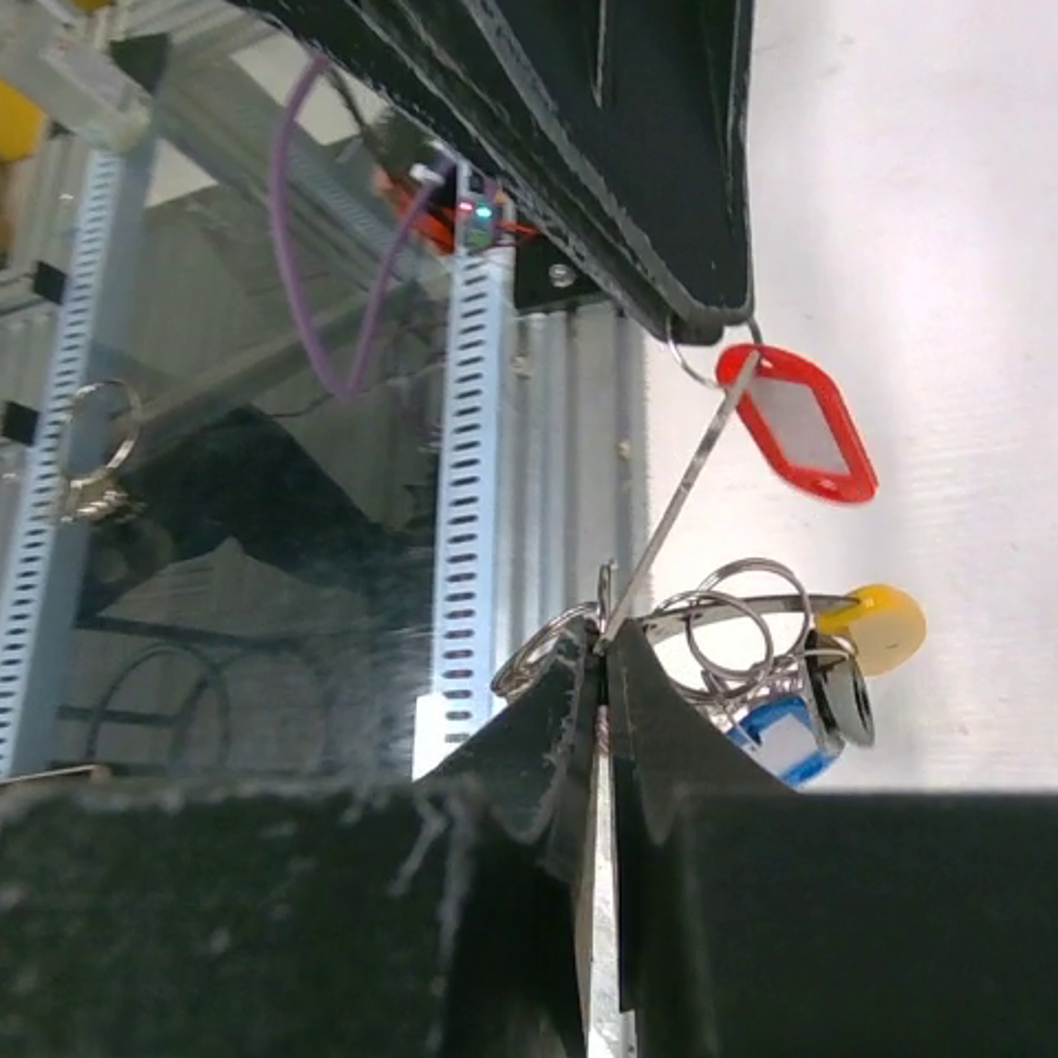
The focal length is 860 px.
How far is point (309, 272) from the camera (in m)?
0.59
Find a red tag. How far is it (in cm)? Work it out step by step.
Position in the image: (794, 413)
Edge pixels: (760, 446), (840, 398)
Size in pixels = sqrt((840 - 760)**2 + (446 - 398)**2) = 93 px
Real size ~ 1.7 cm
Depth = focal length * real size / size in pixels = 860 * 1.7 / 93 = 15.7 cm
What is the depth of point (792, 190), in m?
0.46
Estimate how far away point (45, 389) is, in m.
0.67
